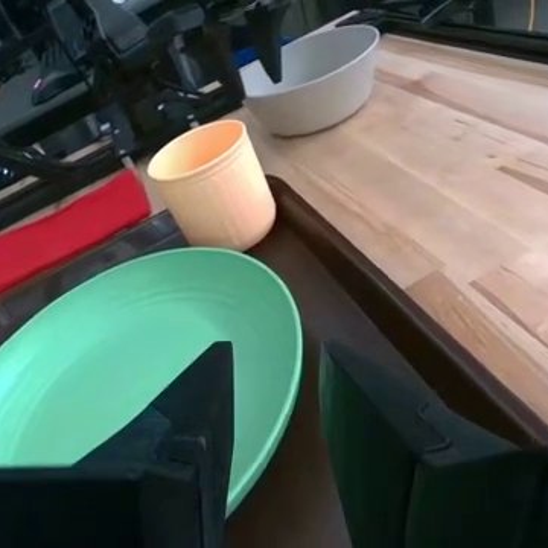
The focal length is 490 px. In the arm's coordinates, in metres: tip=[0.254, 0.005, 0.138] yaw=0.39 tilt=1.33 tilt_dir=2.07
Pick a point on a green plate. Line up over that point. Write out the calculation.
Green plate: pixel (73, 375)
Where the gripper would land: below the image
Error right in the image ≈ -0.202 m
Error up in the image ≈ 0.184 m
Image right, in the arm's axes = (cos(yaw), sin(yaw)) = (cos(0.39), sin(0.39)) = (0.925, 0.380)
Image up, in the arm's axes = (-sin(yaw), cos(yaw)) = (-0.380, 0.925)
Move = error right * image right + error up * image up = -0.202 * (0.925, 0.380) + 0.184 * (-0.380, 0.925) = (-0.257, 0.093) m
Target = tip + move = (0.254, 0.005) + (-0.257, 0.093) = (-0.003, 0.098) m
Distance to move = sqrt((-0.257)^2 + 0.093^2) = 0.273 m
Lined up already (within 0.02 m)? 0.273 >= 0.02, so no
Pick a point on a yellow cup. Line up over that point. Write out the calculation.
Yellow cup: pixel (206, 172)
Where the gripper would land: below the image
Error right in the image ≈ -0.054 m
Error up in the image ≈ 0.261 m
Image right, in the arm's axes = (cos(yaw), sin(yaw)) = (cos(0.39), sin(0.39)) = (0.925, 0.380)
Image up, in the arm's axes = (-sin(yaw), cos(yaw)) = (-0.380, 0.925)
Move = error right * image right + error up * image up = -0.054 * (0.925, 0.380) + 0.261 * (-0.380, 0.925) = (-0.149, 0.221) m
Target = tip + move = (0.254, 0.005) + (-0.149, 0.221) = (0.105, 0.226) m
Distance to move = sqrt((-0.149)^2 + 0.221^2) = 0.267 m
Lined up already (within 0.02 m)? 0.267 >= 0.02, so no
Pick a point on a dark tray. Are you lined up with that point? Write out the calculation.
Dark tray: pixel (358, 311)
Where the gripper would land: below the image
Error right in the image ≈ 0.016 m
Error up in the image ≈ 0.167 m
Image right, in the arm's axes = (cos(yaw), sin(yaw)) = (cos(0.39), sin(0.39)) = (0.925, 0.380)
Image up, in the arm's axes = (-sin(yaw), cos(yaw)) = (-0.380, 0.925)
Move = error right * image right + error up * image up = 0.016 * (0.925, 0.380) + 0.167 * (-0.380, 0.925) = (-0.049, 0.161) m
Target = tip + move = (0.254, 0.005) + (-0.049, 0.161) = (0.205, 0.166) m
Distance to move = sqrt((-0.049)^2 + 0.161^2) = 0.168 m
Lined up (within 0.02 m)? 0.168 >= 0.02, so no
